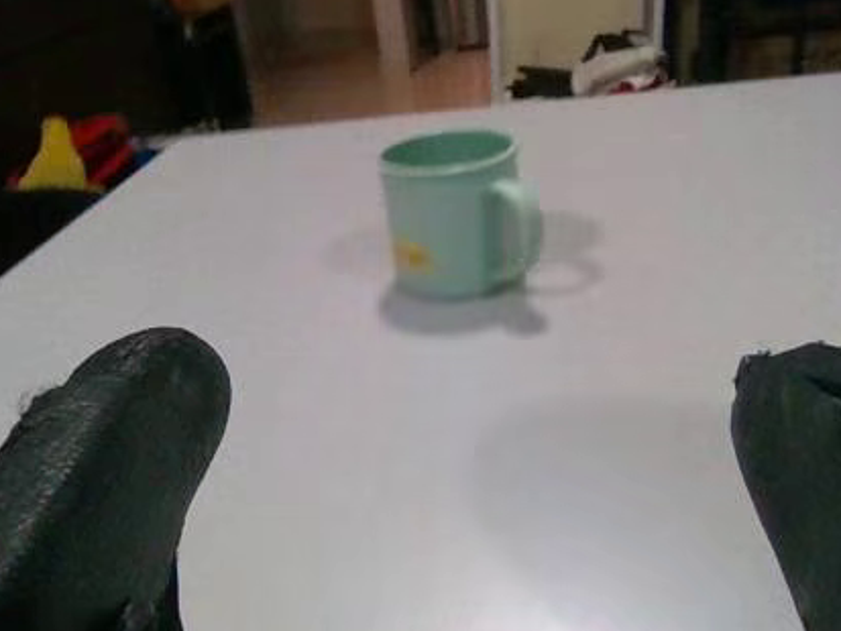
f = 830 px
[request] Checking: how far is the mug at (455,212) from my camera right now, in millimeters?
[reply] 423 mm
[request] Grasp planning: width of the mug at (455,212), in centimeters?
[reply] 8.1 cm
